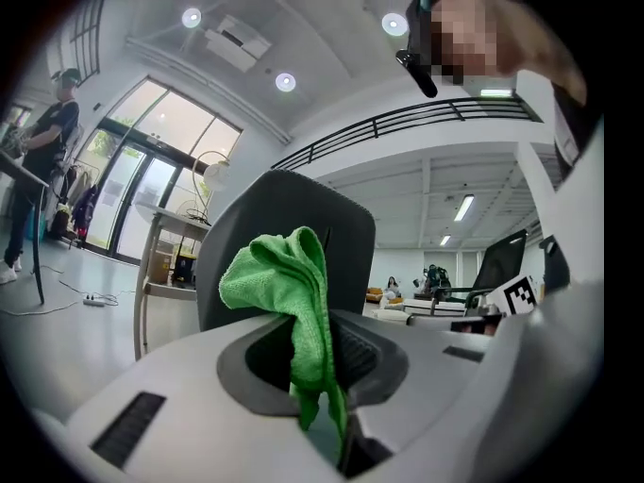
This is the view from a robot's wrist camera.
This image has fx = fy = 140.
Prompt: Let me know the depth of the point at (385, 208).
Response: 344 cm

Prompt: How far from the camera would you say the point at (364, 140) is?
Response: 219 cm

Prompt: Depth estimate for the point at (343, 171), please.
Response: 219 cm

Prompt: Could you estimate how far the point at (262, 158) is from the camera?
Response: 390 cm

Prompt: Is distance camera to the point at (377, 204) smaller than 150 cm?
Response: no

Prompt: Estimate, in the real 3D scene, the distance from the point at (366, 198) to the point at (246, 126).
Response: 404 cm

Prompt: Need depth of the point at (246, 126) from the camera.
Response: 344 cm

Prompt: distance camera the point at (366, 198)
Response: 325 cm

